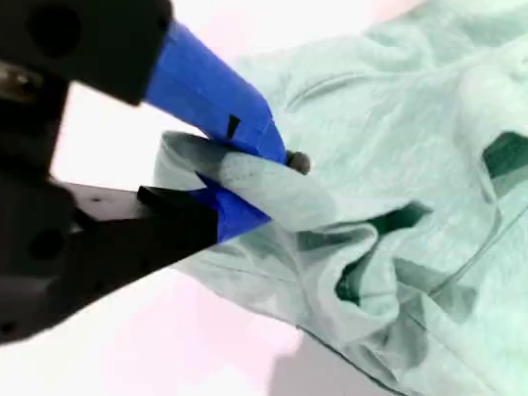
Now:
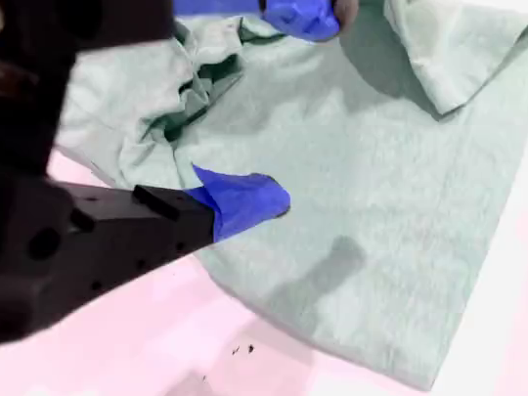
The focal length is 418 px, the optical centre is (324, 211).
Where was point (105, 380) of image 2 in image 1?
out of view
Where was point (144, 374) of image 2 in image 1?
out of view
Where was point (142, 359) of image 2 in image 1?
out of view
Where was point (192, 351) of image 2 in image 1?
out of view
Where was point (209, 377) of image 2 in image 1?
out of view
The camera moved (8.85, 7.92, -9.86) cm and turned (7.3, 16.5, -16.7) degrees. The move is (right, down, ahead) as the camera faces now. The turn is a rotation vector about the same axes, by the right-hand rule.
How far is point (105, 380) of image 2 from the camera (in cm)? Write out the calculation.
Same point in image 1: out of view, so can't triangulate
Estimated depth ≈ 18.2 cm
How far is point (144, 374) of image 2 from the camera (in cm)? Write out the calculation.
Same point in image 1: out of view, so can't triangulate
Estimated depth ≈ 17.7 cm
